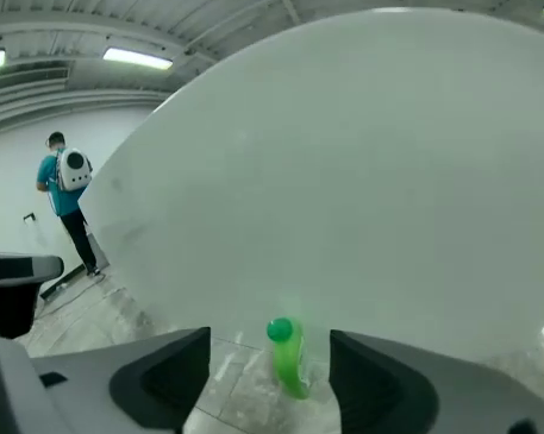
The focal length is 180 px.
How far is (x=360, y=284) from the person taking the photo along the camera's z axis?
218mm

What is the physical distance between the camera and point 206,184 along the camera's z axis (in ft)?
0.79

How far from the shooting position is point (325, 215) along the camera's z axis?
0.20 m

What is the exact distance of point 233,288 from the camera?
315 mm

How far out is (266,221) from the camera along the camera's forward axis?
23.2cm

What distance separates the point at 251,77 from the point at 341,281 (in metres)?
0.27

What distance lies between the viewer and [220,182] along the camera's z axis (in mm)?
233

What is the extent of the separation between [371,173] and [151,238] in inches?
16.50

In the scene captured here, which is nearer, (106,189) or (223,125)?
(223,125)

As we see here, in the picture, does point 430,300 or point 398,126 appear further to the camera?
point 430,300

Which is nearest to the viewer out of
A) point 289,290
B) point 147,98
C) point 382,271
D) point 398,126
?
point 398,126

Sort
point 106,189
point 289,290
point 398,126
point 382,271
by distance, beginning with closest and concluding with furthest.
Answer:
point 398,126 → point 382,271 → point 289,290 → point 106,189

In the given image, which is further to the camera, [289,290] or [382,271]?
[289,290]

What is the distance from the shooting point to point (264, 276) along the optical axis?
0.27 meters

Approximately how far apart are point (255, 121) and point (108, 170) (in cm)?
37.1

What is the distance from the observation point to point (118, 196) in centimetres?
34.1

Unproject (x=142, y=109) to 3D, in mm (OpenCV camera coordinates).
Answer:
(-2777, -2436, 3176)

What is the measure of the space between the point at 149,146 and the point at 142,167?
46mm

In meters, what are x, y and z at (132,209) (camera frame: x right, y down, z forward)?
(-0.306, -0.024, 0.338)

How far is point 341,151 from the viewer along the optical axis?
0.17m

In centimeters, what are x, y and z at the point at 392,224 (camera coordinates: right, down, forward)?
(13.1, 0.5, 17.6)

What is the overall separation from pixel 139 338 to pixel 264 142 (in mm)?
825

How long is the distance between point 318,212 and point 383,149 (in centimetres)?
9.4
